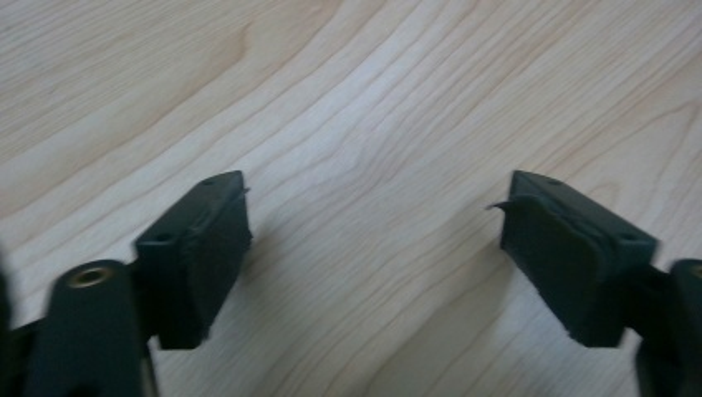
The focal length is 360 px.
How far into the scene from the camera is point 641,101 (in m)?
0.128

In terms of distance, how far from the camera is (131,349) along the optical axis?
48 millimetres

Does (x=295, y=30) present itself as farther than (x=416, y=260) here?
Yes

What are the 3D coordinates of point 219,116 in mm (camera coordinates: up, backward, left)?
(28, -124, 45)

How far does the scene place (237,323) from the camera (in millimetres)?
97

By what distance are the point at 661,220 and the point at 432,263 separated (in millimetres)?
73

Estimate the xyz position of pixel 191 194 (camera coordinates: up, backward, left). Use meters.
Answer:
(0.001, -0.082, 0.037)

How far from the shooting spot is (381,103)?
0.127 meters

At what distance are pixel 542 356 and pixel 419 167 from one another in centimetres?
6.3

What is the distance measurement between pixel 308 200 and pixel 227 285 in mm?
40

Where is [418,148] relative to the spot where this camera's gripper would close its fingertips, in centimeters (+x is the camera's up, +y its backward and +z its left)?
(1.9, -0.8, -1.2)

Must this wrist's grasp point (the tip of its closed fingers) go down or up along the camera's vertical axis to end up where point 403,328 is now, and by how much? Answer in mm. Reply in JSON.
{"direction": "down", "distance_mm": 33}

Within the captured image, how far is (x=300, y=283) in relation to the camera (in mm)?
101

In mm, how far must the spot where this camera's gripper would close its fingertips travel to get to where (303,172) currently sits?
27

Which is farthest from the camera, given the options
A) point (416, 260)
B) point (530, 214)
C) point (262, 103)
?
point (262, 103)

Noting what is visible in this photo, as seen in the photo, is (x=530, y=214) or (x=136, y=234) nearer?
(x=530, y=214)

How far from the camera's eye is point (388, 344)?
0.313 feet

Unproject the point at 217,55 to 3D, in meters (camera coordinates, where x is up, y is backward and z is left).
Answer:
(0.054, -0.134, 0.050)

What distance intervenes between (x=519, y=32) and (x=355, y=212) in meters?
0.101

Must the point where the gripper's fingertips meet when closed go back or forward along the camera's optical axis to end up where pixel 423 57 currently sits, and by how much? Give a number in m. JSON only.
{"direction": "forward", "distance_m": 0.024}

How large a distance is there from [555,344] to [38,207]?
6.12 inches

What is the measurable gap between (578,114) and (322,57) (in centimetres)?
9.5

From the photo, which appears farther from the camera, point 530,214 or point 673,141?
point 673,141

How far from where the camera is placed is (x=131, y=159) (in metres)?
0.116

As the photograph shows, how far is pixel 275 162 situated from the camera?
117mm

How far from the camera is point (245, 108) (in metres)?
0.125

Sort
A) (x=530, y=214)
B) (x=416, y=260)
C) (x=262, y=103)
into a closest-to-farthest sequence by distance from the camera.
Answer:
(x=530, y=214) < (x=416, y=260) < (x=262, y=103)
